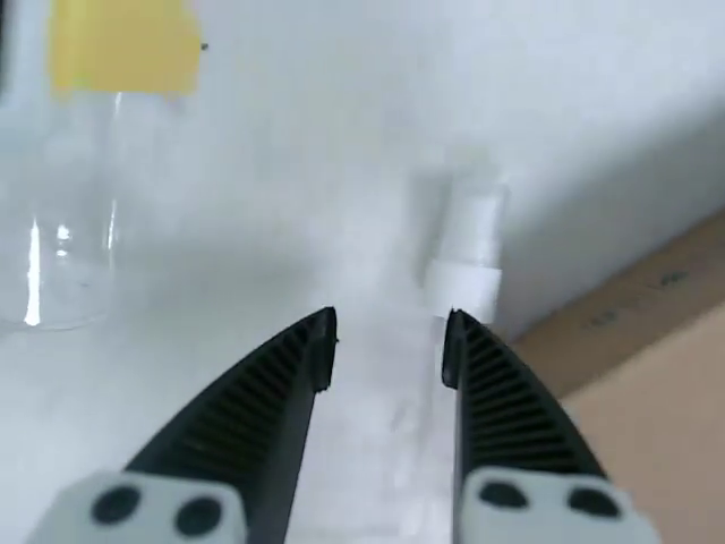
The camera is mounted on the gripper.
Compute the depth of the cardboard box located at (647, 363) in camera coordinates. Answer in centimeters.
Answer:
12.5 cm.
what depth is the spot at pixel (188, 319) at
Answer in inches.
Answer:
6.6 in.
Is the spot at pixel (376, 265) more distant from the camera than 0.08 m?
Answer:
Yes.
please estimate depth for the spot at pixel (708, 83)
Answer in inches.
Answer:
6.9 in.
